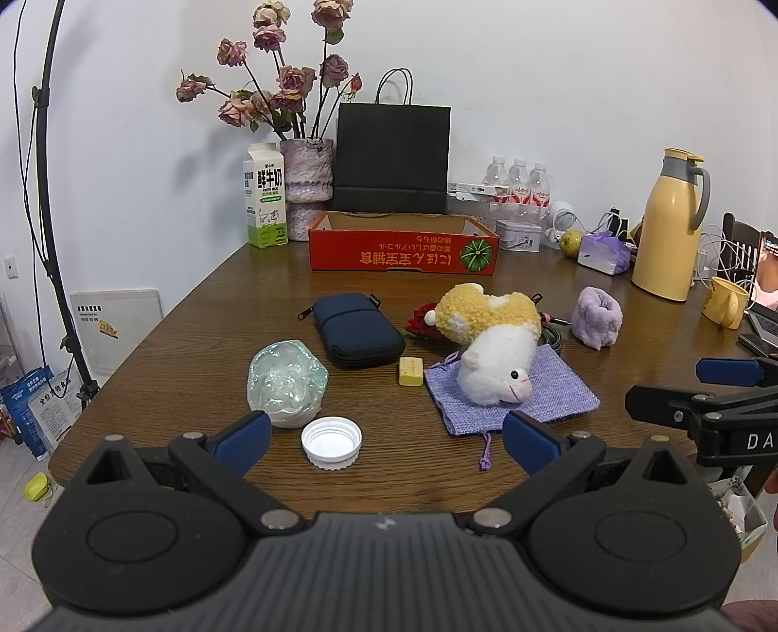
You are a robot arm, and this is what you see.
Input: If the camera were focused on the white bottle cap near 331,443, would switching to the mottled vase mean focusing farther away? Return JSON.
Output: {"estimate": "yes"}
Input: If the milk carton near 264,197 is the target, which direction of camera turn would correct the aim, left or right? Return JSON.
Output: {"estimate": "left"}
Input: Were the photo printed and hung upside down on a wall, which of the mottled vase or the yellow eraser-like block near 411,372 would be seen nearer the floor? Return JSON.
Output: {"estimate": "the mottled vase"}
